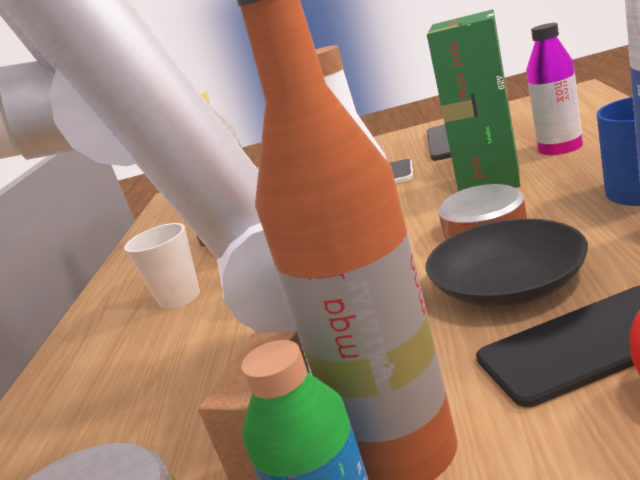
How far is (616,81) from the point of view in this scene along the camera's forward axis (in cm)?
398.6

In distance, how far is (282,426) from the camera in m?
0.31

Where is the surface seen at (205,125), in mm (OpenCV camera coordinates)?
(-72, -72, 407)

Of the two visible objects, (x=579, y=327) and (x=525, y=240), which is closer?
(x=579, y=327)

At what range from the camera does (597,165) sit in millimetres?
741

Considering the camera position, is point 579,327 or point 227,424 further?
point 579,327

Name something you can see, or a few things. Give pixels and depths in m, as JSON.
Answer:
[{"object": "bowl", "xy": [507, 261], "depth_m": 0.592}, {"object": "cup", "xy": [165, 264], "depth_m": 0.677}]

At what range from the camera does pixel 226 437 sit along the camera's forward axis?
367 millimetres

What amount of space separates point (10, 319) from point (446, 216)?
51.9cm

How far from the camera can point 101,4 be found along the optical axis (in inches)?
14.54

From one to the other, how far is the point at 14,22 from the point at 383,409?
12.24 inches

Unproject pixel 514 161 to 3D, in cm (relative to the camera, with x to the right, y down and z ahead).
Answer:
(21.9, -8.8, 73.3)

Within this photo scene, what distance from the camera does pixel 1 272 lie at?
0.77 m

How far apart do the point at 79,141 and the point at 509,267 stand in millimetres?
374

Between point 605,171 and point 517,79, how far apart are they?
14.203 feet

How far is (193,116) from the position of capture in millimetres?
402

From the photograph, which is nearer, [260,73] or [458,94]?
[260,73]

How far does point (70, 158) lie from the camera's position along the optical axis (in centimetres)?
100.6
